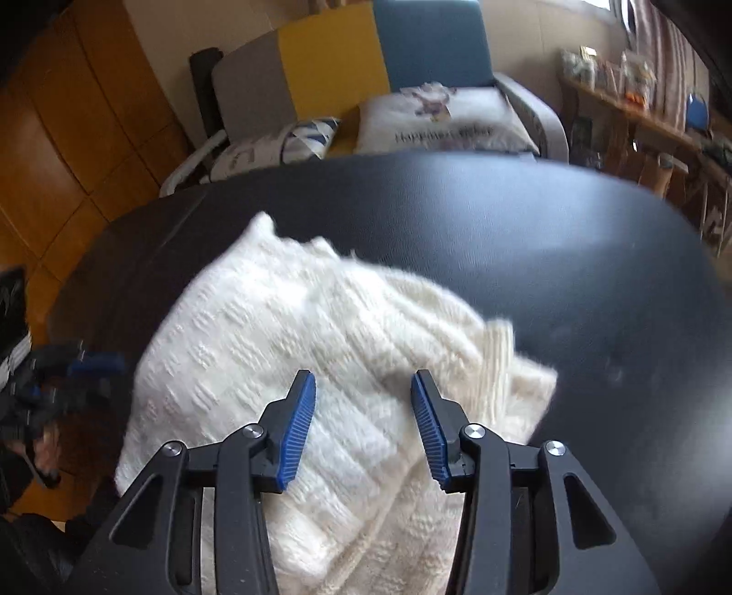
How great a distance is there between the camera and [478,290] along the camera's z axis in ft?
0.908

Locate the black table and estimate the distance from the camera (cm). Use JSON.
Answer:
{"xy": [571, 256], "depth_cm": 26.7}

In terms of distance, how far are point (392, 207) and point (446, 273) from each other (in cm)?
14.8

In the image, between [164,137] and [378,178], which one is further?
[164,137]

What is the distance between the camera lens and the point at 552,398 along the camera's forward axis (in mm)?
195

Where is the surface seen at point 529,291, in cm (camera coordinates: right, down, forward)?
(17.8, -1.6, 25.9)

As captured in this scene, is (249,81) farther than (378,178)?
Yes

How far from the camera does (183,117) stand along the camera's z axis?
1183mm

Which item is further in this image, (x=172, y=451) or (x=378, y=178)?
(x=378, y=178)

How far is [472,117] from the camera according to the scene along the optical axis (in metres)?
0.649

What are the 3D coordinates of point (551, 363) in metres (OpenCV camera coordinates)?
(0.176, 0.052, 0.212)

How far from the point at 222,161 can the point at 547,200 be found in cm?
117.4

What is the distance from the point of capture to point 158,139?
112.5 centimetres

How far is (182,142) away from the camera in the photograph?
1301 mm

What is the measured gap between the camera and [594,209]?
0.975 ft

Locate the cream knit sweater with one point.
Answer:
(293, 347)

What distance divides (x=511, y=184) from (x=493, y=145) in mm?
407

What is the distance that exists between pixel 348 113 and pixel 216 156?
2.084ft

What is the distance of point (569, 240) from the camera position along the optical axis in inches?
11.02
